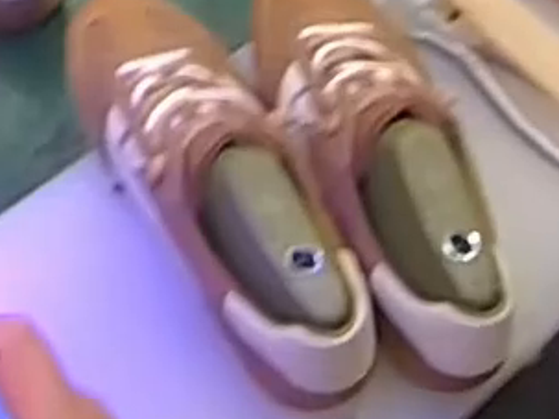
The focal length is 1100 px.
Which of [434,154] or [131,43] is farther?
[131,43]

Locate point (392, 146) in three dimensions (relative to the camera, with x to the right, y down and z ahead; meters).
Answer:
(0.052, -0.029, 0.507)

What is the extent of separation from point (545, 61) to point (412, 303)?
21.7 cm

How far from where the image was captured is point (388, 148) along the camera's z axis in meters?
0.509

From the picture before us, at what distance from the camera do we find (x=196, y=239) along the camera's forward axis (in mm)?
513

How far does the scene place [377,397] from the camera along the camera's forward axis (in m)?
0.539

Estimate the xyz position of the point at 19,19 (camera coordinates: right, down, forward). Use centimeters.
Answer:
(-16.9, -12.3, 71.2)

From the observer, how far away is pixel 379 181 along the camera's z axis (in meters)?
0.518

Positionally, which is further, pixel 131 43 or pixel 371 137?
pixel 131 43

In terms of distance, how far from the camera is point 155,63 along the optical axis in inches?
22.51

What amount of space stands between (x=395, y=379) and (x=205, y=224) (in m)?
0.124

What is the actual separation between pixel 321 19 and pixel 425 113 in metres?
0.103

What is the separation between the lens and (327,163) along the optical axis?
0.536m

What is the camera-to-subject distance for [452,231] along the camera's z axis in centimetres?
49.2

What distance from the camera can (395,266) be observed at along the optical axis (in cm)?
51.2

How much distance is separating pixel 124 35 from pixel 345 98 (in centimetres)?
13.8

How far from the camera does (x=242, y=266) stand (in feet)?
1.631

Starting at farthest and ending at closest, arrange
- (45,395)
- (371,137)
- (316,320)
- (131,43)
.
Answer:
(131,43) → (371,137) → (316,320) → (45,395)

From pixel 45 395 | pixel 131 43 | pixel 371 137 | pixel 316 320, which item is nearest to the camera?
pixel 45 395

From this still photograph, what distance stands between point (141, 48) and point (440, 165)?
186 millimetres

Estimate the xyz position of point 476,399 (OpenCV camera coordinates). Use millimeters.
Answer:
(97, 93, 539)

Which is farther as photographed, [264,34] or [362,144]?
[264,34]

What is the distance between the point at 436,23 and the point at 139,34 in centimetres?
17.9
